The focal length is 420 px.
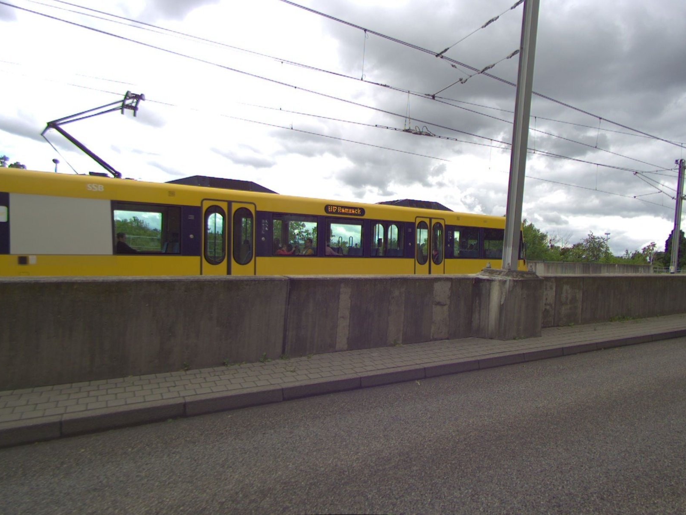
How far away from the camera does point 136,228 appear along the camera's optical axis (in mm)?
12197

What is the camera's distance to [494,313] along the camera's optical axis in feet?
24.1

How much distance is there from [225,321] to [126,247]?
8359 millimetres

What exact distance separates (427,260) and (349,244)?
2898 mm

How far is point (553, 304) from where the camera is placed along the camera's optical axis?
28.7ft

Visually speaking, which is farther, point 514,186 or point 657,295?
point 657,295

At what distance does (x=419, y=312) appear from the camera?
22.6 feet

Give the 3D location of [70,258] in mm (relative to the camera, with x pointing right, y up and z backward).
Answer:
(-5923, -11, -9298)

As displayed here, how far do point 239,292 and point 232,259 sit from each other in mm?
6164

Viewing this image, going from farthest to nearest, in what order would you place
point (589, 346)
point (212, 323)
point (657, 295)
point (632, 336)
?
point (657, 295)
point (632, 336)
point (589, 346)
point (212, 323)

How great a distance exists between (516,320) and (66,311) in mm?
6750

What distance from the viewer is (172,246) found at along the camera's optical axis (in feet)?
35.5

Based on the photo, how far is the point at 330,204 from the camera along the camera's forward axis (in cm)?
1284

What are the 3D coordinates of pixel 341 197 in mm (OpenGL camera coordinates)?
(-55, 1789, -13134)

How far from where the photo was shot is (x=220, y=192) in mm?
11028

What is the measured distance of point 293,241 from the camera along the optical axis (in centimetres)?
1215

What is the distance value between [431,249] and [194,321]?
13403 millimetres

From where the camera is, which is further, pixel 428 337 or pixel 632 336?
pixel 632 336

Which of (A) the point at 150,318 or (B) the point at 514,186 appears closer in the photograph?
(A) the point at 150,318

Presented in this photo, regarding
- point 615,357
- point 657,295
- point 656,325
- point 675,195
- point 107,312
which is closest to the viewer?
point 107,312

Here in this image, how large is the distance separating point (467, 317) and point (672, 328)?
17.6ft

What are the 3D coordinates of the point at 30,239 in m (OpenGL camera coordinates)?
(-6.50, 0.35, -8.91)

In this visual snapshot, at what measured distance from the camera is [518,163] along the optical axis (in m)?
7.88
